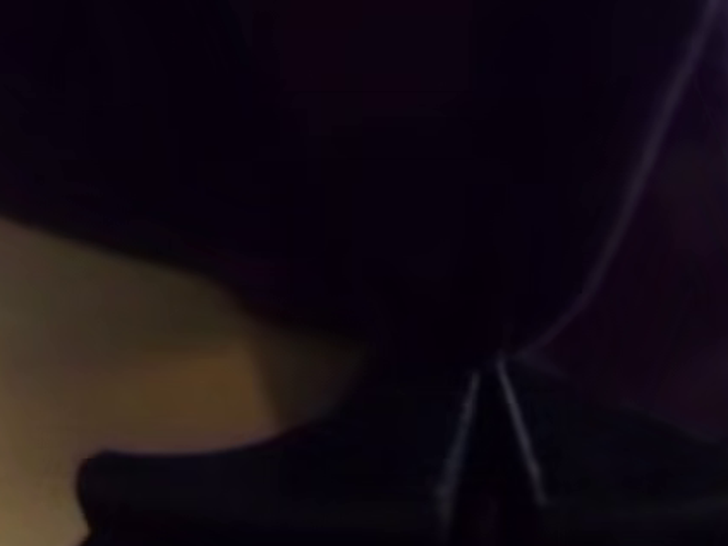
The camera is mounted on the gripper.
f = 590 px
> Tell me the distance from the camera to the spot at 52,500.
10.6cm.
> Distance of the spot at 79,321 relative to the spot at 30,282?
1.5cm.
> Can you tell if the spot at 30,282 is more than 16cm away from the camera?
No.
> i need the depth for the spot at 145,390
11.9cm.
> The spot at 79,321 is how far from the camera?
11.8cm.
